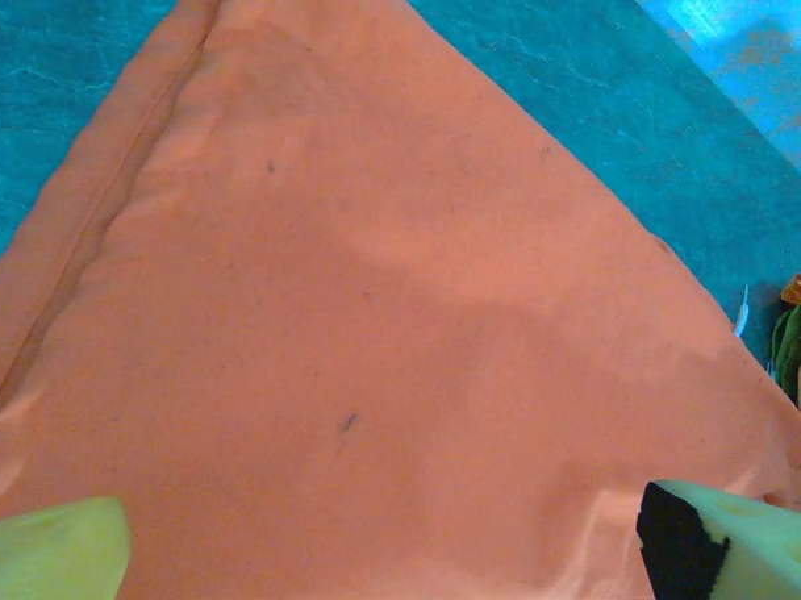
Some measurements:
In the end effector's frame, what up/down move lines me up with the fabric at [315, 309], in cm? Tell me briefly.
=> Go 2.1 cm down.
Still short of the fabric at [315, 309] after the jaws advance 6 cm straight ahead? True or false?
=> True.
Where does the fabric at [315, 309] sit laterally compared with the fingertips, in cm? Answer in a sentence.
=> The left/right gap between the gripper fingers and the fabric at [315, 309] measures 2.8 cm to the left.
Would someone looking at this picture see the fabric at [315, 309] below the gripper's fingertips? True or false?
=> False.
